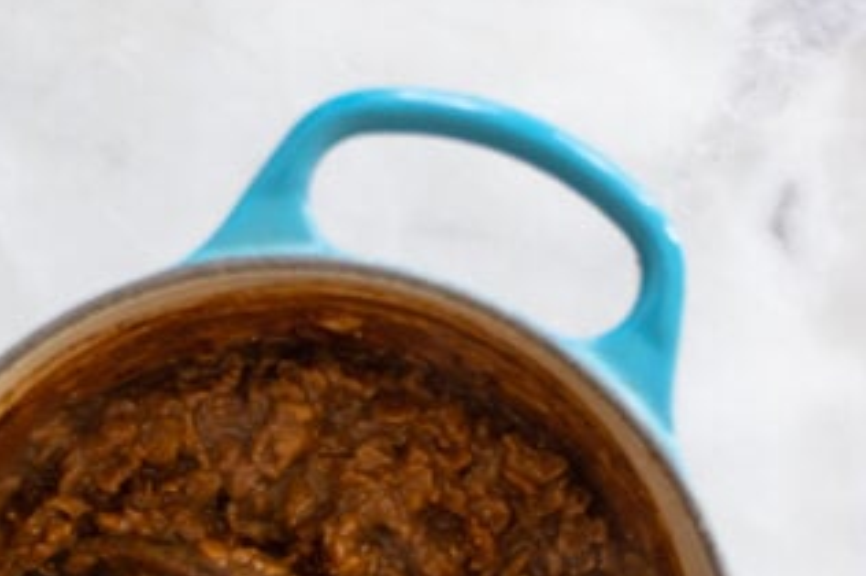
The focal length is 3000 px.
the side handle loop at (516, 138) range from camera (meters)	0.61
